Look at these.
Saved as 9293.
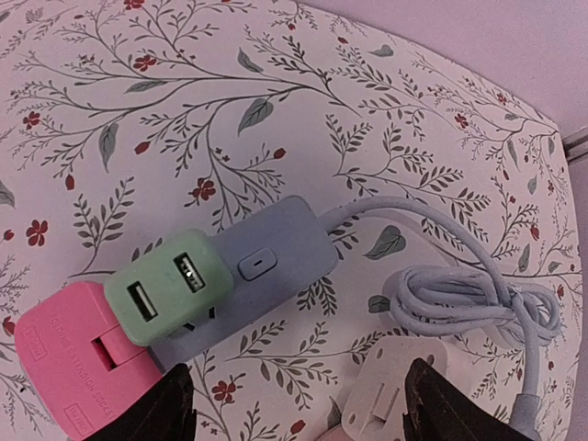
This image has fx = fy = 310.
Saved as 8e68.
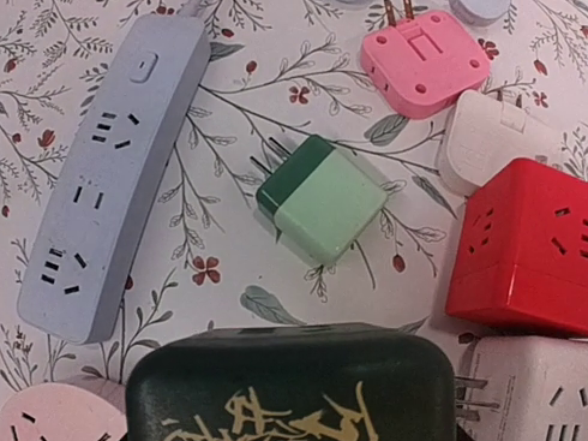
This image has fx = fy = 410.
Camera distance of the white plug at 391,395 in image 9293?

11.6 cm

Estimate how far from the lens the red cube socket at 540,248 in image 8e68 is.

12.9 cm

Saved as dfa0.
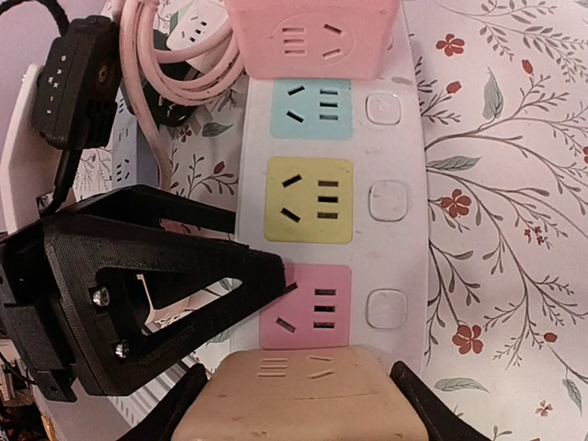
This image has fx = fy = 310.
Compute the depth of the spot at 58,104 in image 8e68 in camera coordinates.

21.5 cm

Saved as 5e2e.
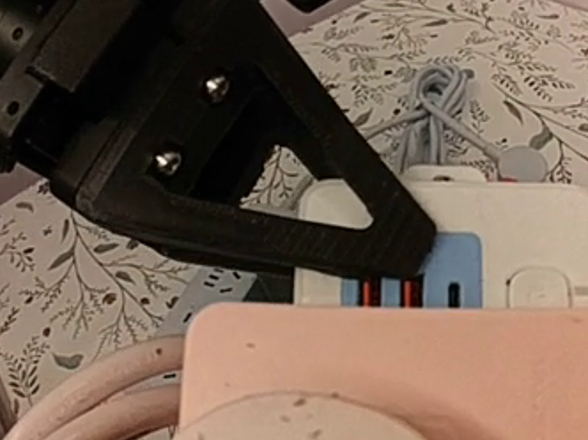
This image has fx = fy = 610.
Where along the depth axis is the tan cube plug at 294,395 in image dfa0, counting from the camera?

6.9 cm

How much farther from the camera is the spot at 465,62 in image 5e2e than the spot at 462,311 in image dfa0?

43.8 cm

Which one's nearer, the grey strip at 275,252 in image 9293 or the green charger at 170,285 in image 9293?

the green charger

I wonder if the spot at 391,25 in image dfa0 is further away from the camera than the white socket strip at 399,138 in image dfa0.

no

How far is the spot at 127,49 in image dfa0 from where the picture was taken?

10.0 cm

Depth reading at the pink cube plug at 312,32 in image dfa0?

10.0 cm

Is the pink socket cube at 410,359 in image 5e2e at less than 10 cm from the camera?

yes

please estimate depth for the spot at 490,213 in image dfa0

14.2 cm

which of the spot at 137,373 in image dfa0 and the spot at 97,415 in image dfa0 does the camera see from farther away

the spot at 97,415 in image dfa0

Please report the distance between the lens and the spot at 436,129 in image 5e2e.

47.3 cm

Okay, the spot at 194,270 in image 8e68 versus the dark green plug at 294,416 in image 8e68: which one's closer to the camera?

the dark green plug at 294,416 in image 8e68

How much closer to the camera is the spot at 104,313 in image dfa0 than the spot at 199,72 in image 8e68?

12.5 cm

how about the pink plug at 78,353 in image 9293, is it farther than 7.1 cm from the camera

yes

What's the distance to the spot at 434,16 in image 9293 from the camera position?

21.9 cm

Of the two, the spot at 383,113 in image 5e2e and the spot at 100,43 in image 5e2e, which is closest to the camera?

the spot at 100,43 in image 5e2e

